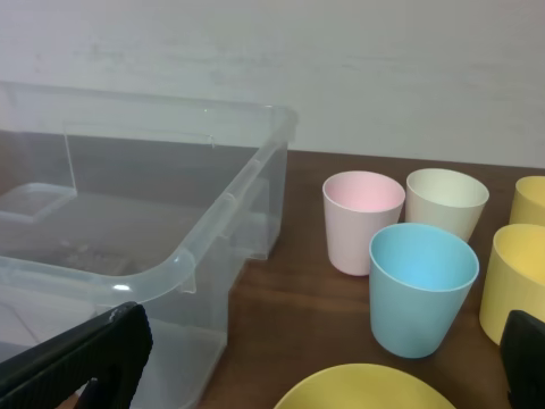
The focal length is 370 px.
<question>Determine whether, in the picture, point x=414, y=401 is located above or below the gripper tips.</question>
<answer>Below</answer>
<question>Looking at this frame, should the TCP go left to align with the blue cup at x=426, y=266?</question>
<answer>Nope</answer>
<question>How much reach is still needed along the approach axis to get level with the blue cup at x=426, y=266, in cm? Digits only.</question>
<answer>18.6</answer>
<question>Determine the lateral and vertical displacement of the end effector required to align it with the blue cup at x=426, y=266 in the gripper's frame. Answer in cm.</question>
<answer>right by 8.7, down by 10.4</answer>
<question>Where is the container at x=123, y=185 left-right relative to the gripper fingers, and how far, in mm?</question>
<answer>left by 236</answer>
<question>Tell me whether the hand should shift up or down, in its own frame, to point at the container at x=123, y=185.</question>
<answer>down</answer>
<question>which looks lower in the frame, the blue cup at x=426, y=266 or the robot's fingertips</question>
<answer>The robot's fingertips</answer>
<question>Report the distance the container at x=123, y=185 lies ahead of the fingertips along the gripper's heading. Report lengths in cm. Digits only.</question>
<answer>33.0</answer>
